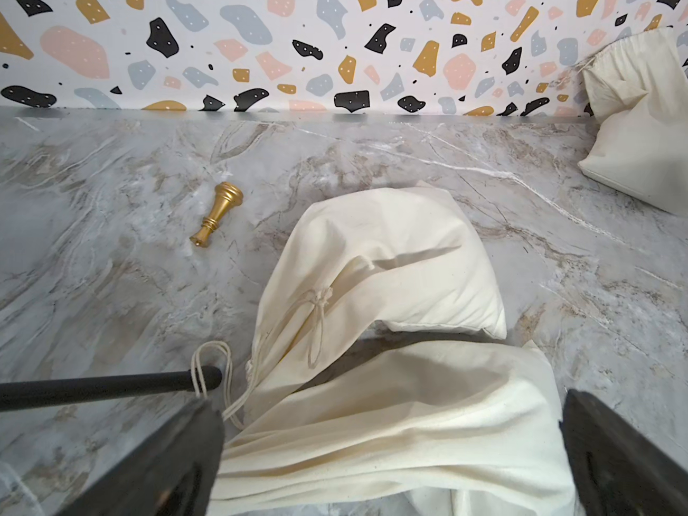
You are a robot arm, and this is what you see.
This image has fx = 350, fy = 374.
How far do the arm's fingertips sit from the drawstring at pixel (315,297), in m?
0.192

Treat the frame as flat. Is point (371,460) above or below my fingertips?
below

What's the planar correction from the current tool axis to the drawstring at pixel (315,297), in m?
0.060 left, then 0.093 down

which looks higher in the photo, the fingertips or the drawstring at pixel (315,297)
the drawstring at pixel (315,297)

